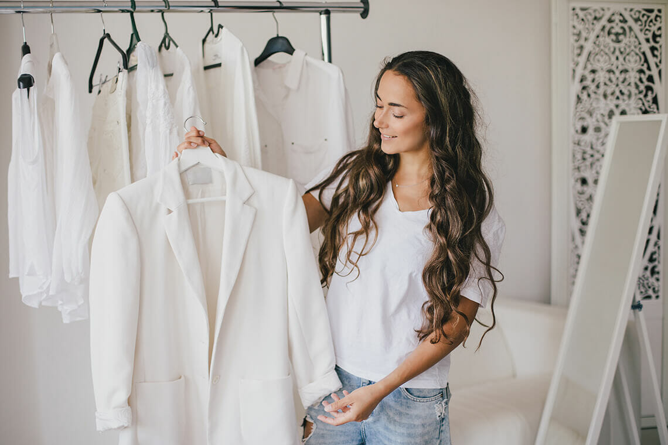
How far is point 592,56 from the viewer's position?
120 inches

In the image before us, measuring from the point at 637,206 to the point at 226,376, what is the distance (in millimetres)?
1619

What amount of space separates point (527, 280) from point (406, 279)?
2.01m

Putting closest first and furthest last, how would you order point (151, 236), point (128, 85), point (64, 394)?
point (151, 236), point (128, 85), point (64, 394)

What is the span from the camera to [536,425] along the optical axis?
236 cm

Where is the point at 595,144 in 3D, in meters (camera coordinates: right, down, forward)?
(1.44, -0.43, 3.09)

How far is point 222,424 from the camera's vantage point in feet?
4.66

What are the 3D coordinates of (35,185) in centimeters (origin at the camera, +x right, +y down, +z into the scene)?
(-81, -10, 152)

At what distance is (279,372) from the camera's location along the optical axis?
1.45 m

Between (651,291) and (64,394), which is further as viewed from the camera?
(651,291)

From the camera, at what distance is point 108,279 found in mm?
1314

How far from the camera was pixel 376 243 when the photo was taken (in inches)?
59.4

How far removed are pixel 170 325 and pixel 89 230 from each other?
0.35 m

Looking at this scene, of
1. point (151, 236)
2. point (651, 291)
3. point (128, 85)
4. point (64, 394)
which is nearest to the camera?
point (151, 236)

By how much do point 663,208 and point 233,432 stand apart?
2.76 metres

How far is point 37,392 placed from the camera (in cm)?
251

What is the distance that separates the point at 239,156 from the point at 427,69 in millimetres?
615

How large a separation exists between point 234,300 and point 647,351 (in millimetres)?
1572

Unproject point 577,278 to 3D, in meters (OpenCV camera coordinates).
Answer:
(0.98, 0.23, 2.26)

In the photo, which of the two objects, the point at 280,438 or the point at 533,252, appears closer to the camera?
the point at 280,438

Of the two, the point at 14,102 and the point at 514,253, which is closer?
the point at 14,102

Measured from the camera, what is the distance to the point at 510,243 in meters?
3.18

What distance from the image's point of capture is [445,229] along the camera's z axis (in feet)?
4.78
